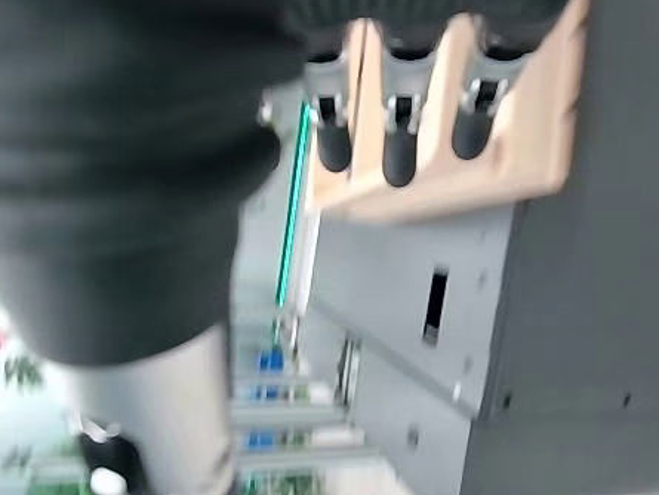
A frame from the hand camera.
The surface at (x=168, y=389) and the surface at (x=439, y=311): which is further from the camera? the surface at (x=439, y=311)
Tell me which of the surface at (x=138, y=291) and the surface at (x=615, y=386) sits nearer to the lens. the surface at (x=138, y=291)
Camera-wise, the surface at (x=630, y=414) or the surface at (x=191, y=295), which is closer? the surface at (x=191, y=295)
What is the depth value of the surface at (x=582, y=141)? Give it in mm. 425 millimetres
